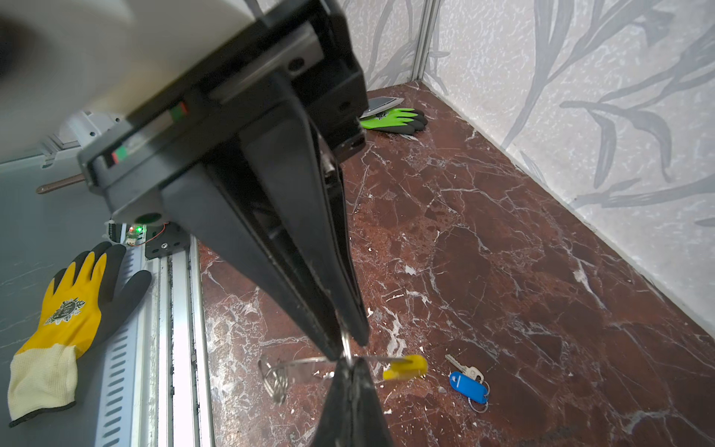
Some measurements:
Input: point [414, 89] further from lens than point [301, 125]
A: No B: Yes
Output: B
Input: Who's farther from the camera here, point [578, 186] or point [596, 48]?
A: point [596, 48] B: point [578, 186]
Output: B
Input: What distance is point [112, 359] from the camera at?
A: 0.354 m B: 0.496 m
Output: A
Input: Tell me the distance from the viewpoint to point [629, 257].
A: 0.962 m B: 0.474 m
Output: B
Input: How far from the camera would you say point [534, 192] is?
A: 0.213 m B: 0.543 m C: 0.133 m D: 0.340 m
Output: B
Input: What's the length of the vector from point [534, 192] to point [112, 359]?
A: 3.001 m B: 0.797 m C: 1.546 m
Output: B
